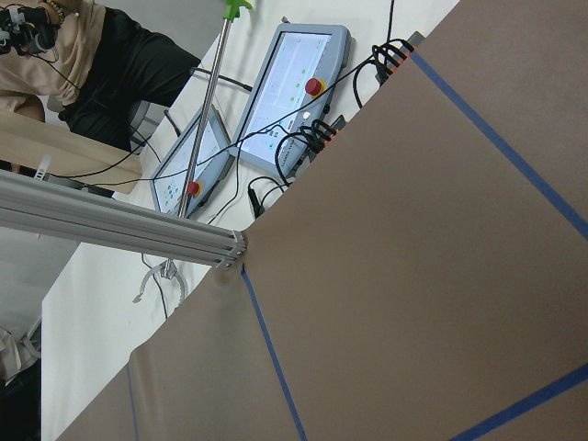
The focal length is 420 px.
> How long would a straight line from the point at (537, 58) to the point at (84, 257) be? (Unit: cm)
146.0
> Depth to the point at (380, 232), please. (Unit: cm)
52.0
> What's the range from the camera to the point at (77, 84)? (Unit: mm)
1447
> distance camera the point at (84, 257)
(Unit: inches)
58.1
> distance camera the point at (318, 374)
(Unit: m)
0.538
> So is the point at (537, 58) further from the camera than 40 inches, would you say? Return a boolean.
false
